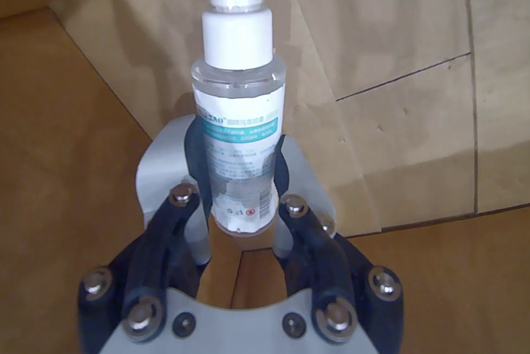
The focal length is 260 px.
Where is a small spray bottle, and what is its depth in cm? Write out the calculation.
Location: (238, 80)
Edges: (191, 74), (285, 74)
Apparent span = 285 − 191 = 94 px
True span ≈ 3.9 cm
Depth = focal length × true span ÷ apparent span = 260 × 3.9 ÷ 94 = 10.8 cm
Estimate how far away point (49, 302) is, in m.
0.10
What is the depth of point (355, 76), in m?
0.13
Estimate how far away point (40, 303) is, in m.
0.09
